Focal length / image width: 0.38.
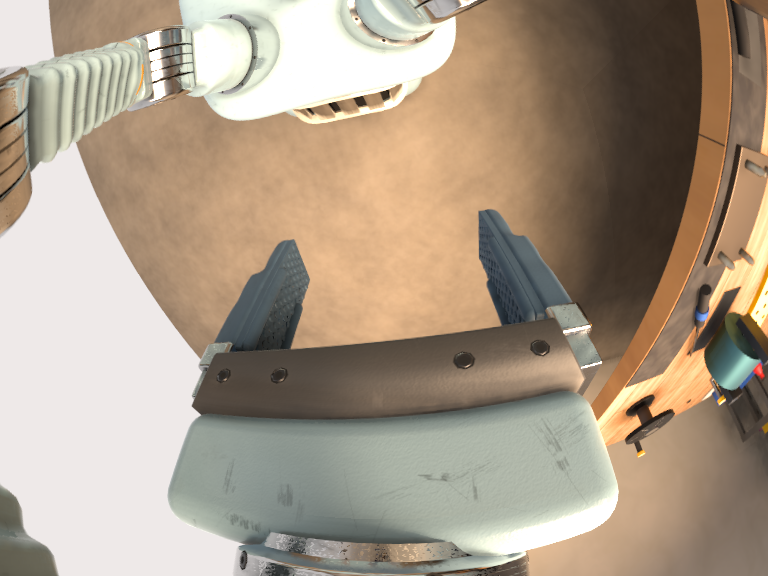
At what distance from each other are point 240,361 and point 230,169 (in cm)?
117.5

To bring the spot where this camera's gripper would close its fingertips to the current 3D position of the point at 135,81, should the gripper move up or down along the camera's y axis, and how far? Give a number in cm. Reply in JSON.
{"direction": "up", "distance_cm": 20.5}

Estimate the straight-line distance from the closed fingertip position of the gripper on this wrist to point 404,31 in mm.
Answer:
372

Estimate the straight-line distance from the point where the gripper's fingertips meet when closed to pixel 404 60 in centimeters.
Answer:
45.0

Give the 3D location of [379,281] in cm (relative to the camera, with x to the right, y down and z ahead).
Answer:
(-2.0, -2.9, 131.8)

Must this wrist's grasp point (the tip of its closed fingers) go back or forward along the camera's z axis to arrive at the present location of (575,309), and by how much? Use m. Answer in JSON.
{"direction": "back", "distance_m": 0.078}

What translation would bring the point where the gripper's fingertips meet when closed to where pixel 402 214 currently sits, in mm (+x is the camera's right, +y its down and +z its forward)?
(69, -262, 961)

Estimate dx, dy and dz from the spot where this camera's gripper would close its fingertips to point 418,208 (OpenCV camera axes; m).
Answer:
(0.130, -0.283, 0.944)

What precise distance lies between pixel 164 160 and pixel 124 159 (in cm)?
27.2

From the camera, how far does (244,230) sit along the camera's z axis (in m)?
1.155

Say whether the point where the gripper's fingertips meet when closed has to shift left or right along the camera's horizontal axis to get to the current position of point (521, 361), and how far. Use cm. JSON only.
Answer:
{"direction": "right", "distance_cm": 2.7}

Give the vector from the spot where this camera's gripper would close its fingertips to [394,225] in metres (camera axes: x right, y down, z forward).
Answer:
(0.039, -0.225, 0.992)

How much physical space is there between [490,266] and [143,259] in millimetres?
1775

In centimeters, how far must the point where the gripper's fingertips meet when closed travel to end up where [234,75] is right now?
45.2

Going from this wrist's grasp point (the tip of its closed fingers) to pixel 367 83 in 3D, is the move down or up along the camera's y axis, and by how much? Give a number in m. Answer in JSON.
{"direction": "up", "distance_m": 0.342}

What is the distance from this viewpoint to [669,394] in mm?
612

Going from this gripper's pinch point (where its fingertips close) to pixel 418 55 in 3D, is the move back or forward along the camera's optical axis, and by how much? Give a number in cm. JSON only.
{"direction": "forward", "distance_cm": 24.4}

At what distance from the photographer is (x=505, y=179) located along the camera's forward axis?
1004mm

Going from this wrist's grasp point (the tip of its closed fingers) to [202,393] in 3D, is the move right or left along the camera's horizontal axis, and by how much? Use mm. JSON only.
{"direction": "left", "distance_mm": 50}

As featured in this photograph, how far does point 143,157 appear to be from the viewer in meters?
0.903
